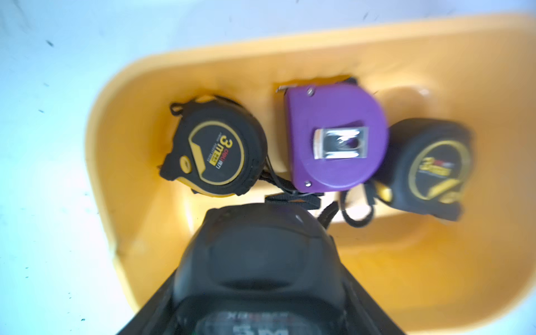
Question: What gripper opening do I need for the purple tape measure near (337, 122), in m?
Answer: 0.064 m

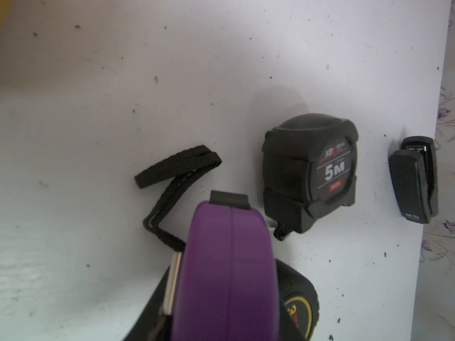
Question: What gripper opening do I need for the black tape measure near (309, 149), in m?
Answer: 0.064 m

